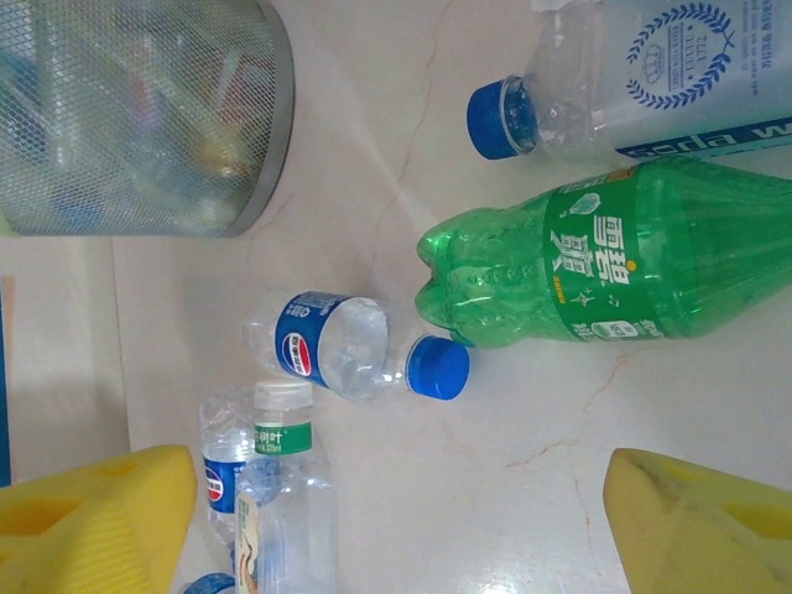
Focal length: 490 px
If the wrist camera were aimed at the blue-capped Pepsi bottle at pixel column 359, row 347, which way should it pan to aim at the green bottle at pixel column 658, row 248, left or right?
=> right
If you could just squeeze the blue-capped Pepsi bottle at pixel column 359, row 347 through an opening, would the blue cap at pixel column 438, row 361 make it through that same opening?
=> yes
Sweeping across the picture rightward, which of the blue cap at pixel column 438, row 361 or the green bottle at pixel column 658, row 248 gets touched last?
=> the green bottle
